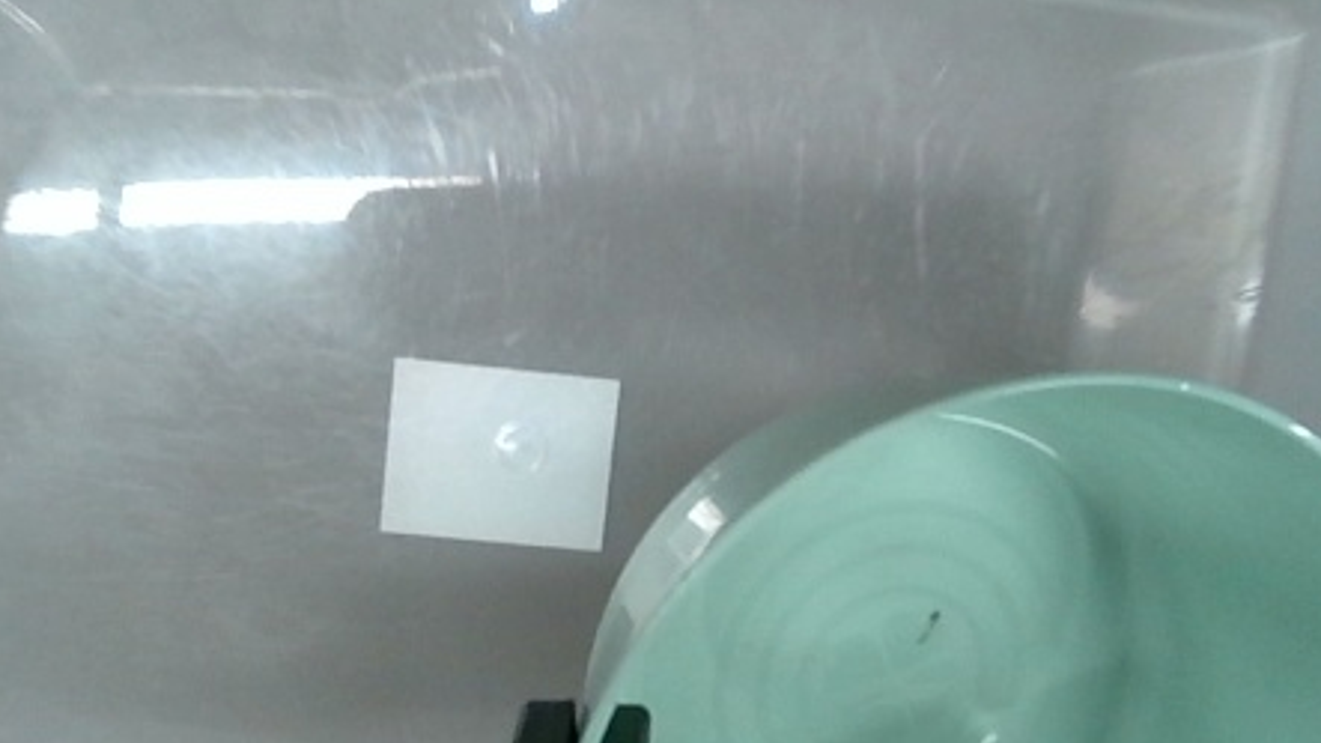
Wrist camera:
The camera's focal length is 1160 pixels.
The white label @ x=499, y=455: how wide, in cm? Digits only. 4.5
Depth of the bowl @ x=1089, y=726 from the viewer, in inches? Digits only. 7.8
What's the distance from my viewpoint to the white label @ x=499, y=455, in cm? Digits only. 23.3
